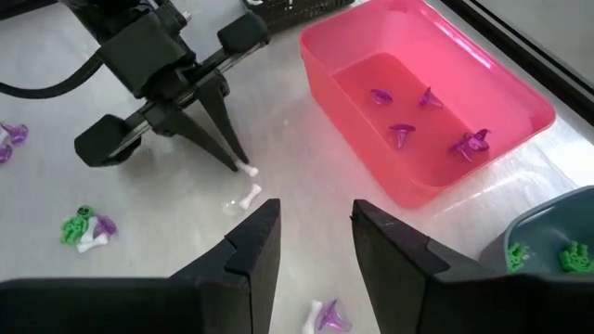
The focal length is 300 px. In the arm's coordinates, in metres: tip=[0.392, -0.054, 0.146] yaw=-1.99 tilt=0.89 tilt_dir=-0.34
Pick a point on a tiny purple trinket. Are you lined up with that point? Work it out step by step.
Tiny purple trinket: pixel (330, 319)
Spot straight below the gripper: (328, 281)
Gap right in the image ≈ 0.001 m
Gap up in the image ≈ -0.027 m
Image right, in the arm's axes = (cos(yaw), sin(yaw)) = (cos(-1.99), sin(-1.99)) = (-0.407, -0.913)
Image up, in the arm's axes = (-sin(yaw), cos(yaw)) = (0.913, -0.407)
Move = gap right × image right + gap up × image up = 0.001 × (-0.407, -0.913) + (-0.027) × (0.913, -0.407) = (-0.025, 0.010) m
New position = tip + move = (0.392, -0.054) + (-0.025, 0.010) = (0.367, -0.044) m
Distance to move = √((-0.025)² + 0.010²) = 0.027 m
Lined up (within 0.02 m)? 0.027 ≥ 0.02, so no
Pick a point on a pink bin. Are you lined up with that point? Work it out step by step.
Pink bin: pixel (386, 46)
Spot straight below the gripper: (328, 281)
Gap right in the image ≈ 0.078 m
Gap up in the image ≈ 0.241 m
Image right, in the arm's axes = (cos(yaw), sin(yaw)) = (cos(-1.99), sin(-1.99)) = (-0.407, -0.913)
Image up, in the arm's axes = (-sin(yaw), cos(yaw)) = (0.913, -0.407)
Move = gap right × image right + gap up × image up = 0.078 × (-0.407, -0.913) + 0.241 × (0.913, -0.407) = (0.188, -0.169) m
New position = tip + move = (0.392, -0.054) + (0.188, -0.169) = (0.580, -0.223) m
Distance to move = √(0.188² + (-0.169)²) = 0.253 m
Lined up (within 0.02 m)? 0.253 ≥ 0.02, so no
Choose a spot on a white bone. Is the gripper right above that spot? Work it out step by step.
White bone: pixel (256, 189)
Spot straight below the gripper: (328, 281)
Gap right in the image ≈ -0.060 m
Gap up in the image ≈ 0.078 m
Image right, in the arm's axes = (cos(yaw), sin(yaw)) = (cos(-1.99), sin(-1.99)) = (-0.407, -0.913)
Image up, in the arm's axes = (-sin(yaw), cos(yaw)) = (0.913, -0.407)
Move = gap right × image right + gap up × image up = -0.060 × (-0.407, -0.913) + 0.078 × (0.913, -0.407) = (0.096, 0.023) m
New position = tip + move = (0.392, -0.054) + (0.096, 0.023) = (0.488, -0.031) m
Distance to move = √(0.096² + 0.023²) = 0.099 m
Lined up (within 0.02 m)? 0.099 ≥ 0.02, so no
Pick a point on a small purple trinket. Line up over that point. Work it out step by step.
Small purple trinket: pixel (403, 129)
Spot straight below the gripper: (328, 281)
Gap right in the image ≈ 0.079 m
Gap up in the image ≈ 0.135 m
Image right, in the arm's axes = (cos(yaw), sin(yaw)) = (cos(-1.99), sin(-1.99)) = (-0.407, -0.913)
Image up, in the arm's axes = (-sin(yaw), cos(yaw)) = (0.913, -0.407)
Move = gap right × image right + gap up × image up = 0.079 × (-0.407, -0.913) + 0.135 × (0.913, -0.407) = (0.091, -0.127) m
New position = tip + move = (0.392, -0.054) + (0.091, -0.127) = (0.483, -0.181) m
Distance to move = √(0.091² + (-0.127)²) = 0.156 m
Already lined up (within 0.02 m)? 0.156 ≥ 0.02, so no
